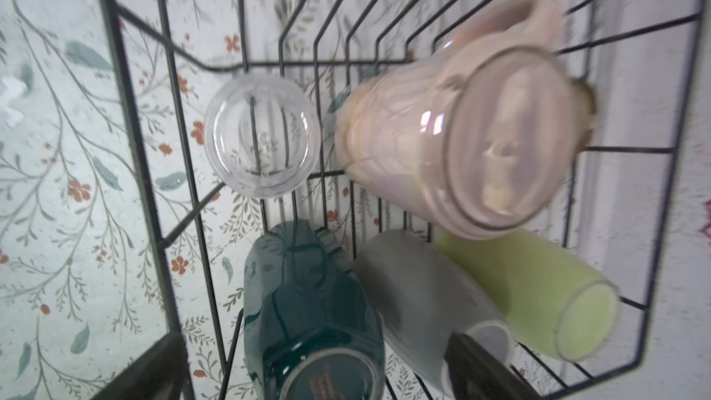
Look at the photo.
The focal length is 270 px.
### What's the forward offset of the grey cup from the fingertips along the tool axis? Answer in inches. Leave out the unit.
2.5

### Where's the grey cup relative to the claw, left or right?
right

